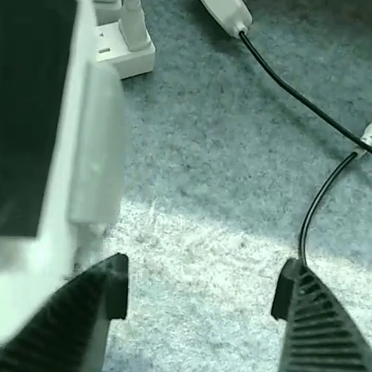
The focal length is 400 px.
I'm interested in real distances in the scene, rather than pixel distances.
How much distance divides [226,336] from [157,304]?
0.133ft

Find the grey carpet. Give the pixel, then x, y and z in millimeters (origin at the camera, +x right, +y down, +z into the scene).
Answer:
(213, 176), at (18, -6, 261)

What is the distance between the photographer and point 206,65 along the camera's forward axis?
1.008ft

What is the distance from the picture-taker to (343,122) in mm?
291

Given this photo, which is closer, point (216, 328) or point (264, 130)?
point (216, 328)

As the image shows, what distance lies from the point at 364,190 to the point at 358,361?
197mm

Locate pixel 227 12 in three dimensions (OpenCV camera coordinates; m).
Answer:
(0.032, -0.135, 0.320)

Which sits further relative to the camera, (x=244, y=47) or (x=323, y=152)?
(x=244, y=47)

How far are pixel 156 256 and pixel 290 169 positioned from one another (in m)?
0.11

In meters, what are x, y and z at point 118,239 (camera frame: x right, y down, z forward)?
(-0.040, 0.031, 0.235)

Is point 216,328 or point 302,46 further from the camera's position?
point 302,46

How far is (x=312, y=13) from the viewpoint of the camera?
34.5cm

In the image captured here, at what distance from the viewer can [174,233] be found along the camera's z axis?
9.43 inches

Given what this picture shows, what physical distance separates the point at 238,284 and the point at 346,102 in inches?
6.40

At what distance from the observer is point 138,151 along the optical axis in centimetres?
26.5

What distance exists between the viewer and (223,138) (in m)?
0.28

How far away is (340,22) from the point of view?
0.34m

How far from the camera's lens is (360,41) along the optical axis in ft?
1.09
